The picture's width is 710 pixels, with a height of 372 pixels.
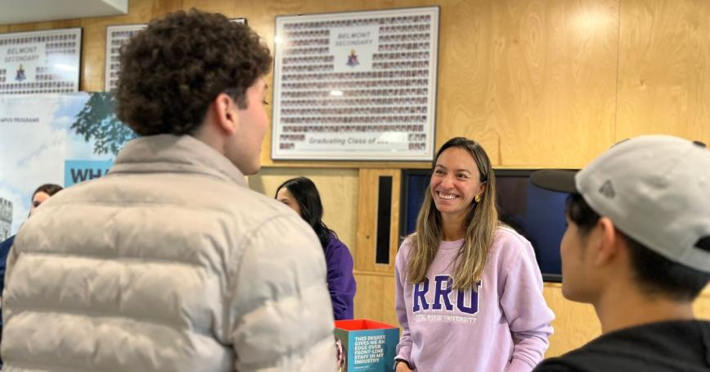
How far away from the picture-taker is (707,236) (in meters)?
0.85

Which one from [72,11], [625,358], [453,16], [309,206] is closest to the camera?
[625,358]

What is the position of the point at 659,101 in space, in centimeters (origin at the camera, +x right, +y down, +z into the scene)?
(155, -43, 315)

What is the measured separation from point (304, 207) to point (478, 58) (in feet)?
4.43

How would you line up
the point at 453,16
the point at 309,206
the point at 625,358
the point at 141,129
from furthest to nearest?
the point at 453,16
the point at 309,206
the point at 141,129
the point at 625,358

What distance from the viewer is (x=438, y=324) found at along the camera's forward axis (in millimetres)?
1890

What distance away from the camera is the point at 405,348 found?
2.08 m

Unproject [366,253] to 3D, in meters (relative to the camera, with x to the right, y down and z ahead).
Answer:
(0.06, 0.39, 3.57)

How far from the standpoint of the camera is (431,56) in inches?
137

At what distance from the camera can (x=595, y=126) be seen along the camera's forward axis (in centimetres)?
323

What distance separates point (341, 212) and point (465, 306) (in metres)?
1.84

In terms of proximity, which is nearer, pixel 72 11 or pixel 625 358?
pixel 625 358

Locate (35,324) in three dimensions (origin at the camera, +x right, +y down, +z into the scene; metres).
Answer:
(-0.47, 0.20, 0.91)

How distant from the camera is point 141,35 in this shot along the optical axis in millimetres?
948

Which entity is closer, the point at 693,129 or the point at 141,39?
the point at 141,39

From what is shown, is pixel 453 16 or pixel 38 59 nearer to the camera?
pixel 453 16

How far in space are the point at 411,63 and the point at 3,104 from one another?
2796 mm

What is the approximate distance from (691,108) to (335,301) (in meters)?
2.03

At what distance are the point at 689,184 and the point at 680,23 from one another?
8.81 ft

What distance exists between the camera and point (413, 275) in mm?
2018

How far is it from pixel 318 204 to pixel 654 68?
6.07 feet

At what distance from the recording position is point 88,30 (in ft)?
13.7

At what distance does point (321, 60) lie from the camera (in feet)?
12.0
